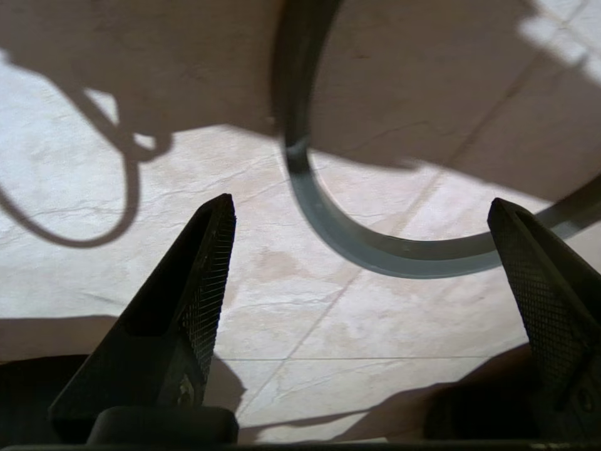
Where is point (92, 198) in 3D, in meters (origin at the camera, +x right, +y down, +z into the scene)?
(-0.092, -0.012, 0.189)

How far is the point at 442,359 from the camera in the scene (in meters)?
0.45

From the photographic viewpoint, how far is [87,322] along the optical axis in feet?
0.83

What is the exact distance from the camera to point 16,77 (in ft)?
0.48

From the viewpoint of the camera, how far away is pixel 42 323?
244mm

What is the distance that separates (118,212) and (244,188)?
0.06 m

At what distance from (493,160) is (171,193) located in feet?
0.58

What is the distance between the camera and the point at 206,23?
143mm

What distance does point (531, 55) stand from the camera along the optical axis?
179 millimetres

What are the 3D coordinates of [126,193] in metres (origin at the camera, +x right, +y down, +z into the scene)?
(-0.078, -0.015, 0.190)

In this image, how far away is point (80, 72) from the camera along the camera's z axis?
149 millimetres

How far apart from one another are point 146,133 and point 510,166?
0.20 m

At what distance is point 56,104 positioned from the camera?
0.511 ft

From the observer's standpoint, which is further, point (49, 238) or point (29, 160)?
point (49, 238)

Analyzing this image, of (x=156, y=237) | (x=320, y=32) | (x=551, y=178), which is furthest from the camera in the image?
(x=551, y=178)

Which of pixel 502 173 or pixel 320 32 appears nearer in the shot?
pixel 320 32

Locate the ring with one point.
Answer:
[369,254]

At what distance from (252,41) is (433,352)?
376 mm
